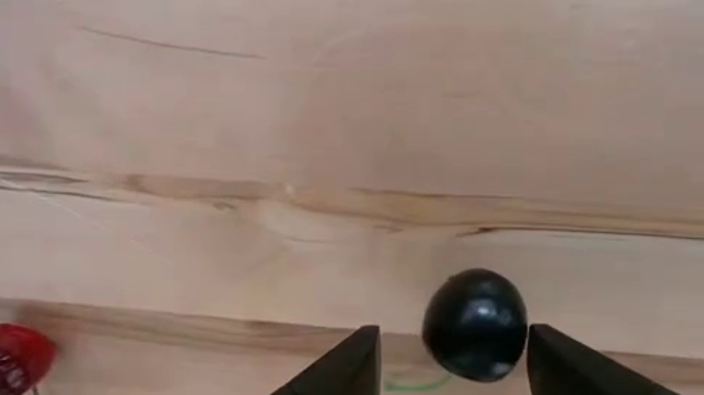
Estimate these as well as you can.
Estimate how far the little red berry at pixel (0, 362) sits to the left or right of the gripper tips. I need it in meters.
Roughly 0.132 meters left for the little red berry at pixel (0, 362).

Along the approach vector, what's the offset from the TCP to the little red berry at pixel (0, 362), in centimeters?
Still 2.2 centimeters.

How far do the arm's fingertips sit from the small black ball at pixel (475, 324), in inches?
About 0.2 inches.

